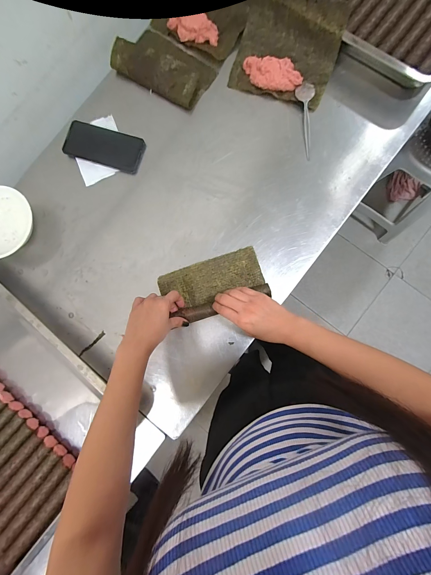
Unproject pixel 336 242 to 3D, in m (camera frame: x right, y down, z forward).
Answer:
(0.597, -0.223, 1.235)

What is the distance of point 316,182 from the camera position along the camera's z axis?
0.499 m

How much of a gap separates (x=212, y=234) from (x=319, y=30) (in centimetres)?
44.3

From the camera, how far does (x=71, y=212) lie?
1.721 ft

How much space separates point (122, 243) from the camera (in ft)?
1.679

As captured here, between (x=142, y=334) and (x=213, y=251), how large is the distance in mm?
216

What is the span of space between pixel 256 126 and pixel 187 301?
38.5 cm

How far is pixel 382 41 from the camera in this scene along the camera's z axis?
0.493m

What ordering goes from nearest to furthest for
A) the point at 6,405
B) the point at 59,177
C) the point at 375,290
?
1. the point at 6,405
2. the point at 59,177
3. the point at 375,290

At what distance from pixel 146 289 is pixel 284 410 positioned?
329 mm

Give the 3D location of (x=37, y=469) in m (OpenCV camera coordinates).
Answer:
(-0.324, 0.331, 0.456)

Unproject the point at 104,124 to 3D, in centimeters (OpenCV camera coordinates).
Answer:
(-23.7, -34.7, 53.3)

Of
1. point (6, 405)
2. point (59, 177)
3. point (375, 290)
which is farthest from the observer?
point (375, 290)

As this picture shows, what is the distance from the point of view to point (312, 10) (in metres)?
0.470

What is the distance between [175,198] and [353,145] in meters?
0.370

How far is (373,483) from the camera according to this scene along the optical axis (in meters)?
0.140

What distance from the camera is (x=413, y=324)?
1.182m

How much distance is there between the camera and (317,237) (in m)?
0.485

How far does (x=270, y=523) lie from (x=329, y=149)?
1.903ft

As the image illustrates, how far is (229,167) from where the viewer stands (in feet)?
1.669

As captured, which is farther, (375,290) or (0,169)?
(375,290)

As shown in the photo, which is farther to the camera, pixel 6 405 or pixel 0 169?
pixel 0 169

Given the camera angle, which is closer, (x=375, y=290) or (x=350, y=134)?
(x=350, y=134)
